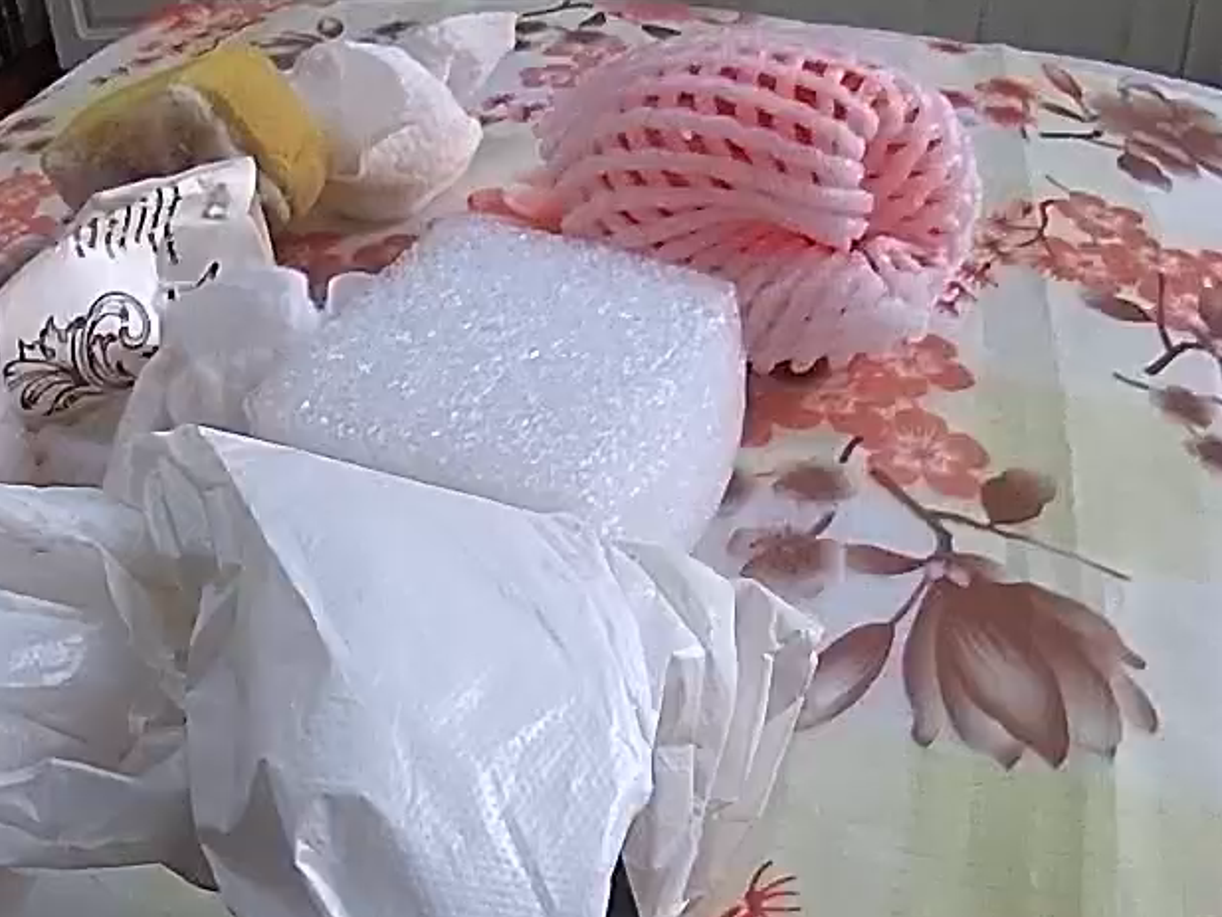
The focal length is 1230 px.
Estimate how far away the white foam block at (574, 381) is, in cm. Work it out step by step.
True size ~ 7.2 cm
Edges: (330, 313), (740, 427)
Size in pixels = sqrt((740 - 330)**2 + (427 - 313)**2) = 426 px
Distance = focal length * true size / size in pixels = 1230 * 7.2 / 426 = 20.8 cm
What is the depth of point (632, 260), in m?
0.209
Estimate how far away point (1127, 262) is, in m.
0.294
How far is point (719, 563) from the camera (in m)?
0.225
